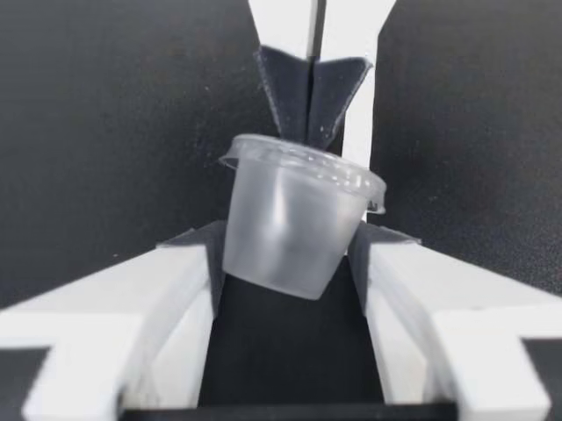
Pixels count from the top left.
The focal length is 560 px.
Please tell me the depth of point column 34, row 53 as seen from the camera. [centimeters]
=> about 19.9 cm
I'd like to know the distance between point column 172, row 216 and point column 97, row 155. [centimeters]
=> about 3.4 cm
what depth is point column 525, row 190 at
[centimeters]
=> about 17.5 cm
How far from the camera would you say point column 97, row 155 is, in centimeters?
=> about 18.0 cm
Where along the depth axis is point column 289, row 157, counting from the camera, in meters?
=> about 0.107 m
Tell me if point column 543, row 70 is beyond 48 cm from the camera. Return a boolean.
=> false
